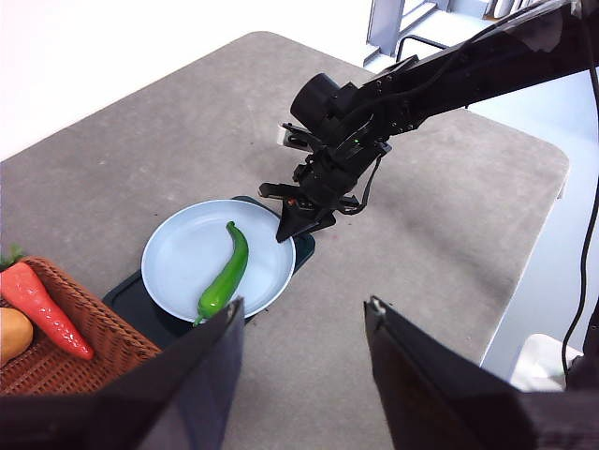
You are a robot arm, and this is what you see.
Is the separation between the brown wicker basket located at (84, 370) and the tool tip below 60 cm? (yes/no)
yes
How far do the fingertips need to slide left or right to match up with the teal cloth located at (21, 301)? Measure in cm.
This photo doesn't show any teal cloth.
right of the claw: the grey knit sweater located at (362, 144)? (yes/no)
No grey knit sweater in view, so I can't say.
